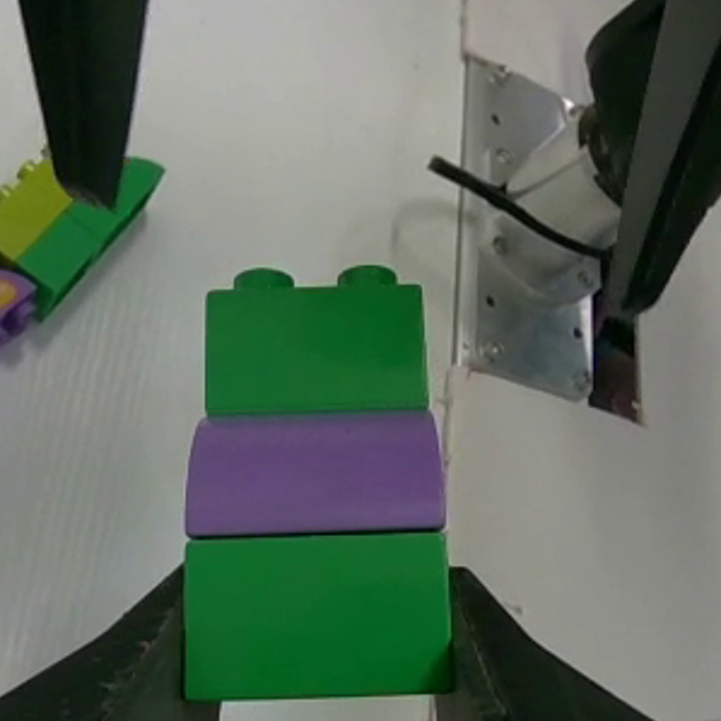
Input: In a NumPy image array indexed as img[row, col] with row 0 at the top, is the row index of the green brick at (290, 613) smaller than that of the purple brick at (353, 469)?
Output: no
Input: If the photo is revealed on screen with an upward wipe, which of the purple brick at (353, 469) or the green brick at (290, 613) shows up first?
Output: the green brick
